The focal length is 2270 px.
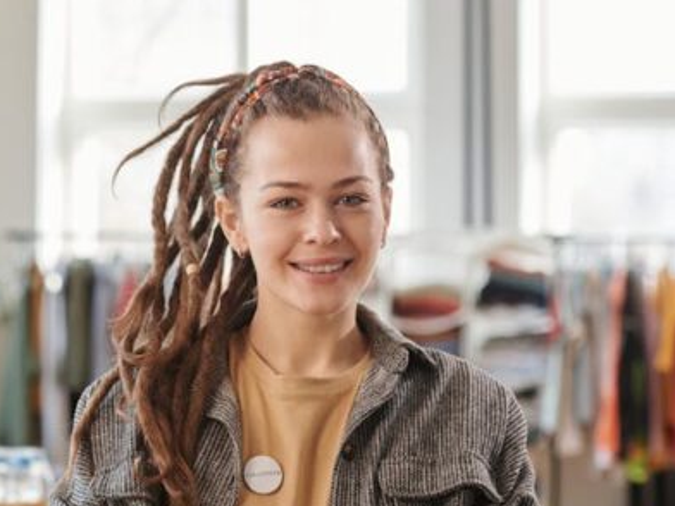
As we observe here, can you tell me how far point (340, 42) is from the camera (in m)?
9.30

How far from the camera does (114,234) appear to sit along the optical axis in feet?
26.0

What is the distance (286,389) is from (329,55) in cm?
730

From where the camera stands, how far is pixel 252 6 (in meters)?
9.28

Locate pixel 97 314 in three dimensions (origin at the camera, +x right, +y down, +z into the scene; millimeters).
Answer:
(-864, 220, 8130)

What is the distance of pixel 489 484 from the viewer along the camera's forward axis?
2.02 m

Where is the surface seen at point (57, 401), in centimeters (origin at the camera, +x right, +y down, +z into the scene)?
(-101, 54, 815)

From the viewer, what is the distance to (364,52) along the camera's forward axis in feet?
30.5

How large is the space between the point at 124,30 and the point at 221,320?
730 centimetres

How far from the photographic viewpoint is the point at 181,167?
7.11 ft

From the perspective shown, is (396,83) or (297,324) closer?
(297,324)

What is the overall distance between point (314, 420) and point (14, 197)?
6.99 m

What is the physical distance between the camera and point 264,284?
2031 millimetres

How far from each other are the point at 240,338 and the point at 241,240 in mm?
98

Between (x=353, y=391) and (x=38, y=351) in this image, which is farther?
(x=38, y=351)

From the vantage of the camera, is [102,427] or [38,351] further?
[38,351]

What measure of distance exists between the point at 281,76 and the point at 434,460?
0.37m

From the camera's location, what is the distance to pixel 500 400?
208cm

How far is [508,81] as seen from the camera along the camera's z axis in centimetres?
896

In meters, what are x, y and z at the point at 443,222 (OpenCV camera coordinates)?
(0.41, -0.12, 8.96)

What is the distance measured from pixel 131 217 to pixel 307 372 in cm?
730
